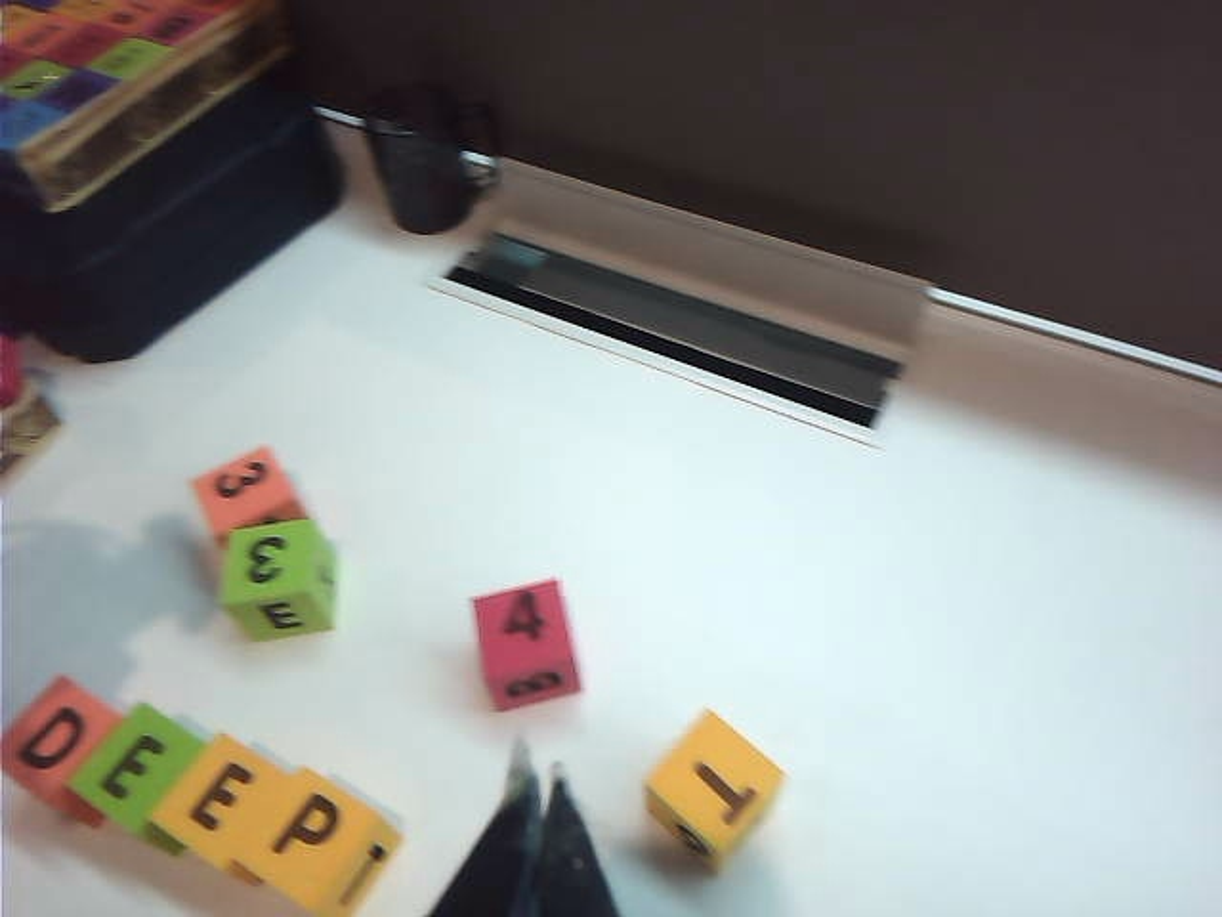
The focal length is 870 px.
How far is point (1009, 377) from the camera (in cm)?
63.7
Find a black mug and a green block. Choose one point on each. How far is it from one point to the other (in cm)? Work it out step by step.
Black mug: at (422, 134), depth ~ 69.5 cm
Green block: at (277, 577), depth ~ 50.3 cm
Gap across the image ~ 32.9 cm
Depth gap = 69.5 - 50.3 = 19.2 cm
Straight-line distance = sqrt(gap across the image**2 + depth gap**2) = sqrt(32.9**2 + 19.2**2) = 38.1 cm
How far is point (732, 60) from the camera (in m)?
0.590
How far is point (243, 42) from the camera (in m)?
0.734
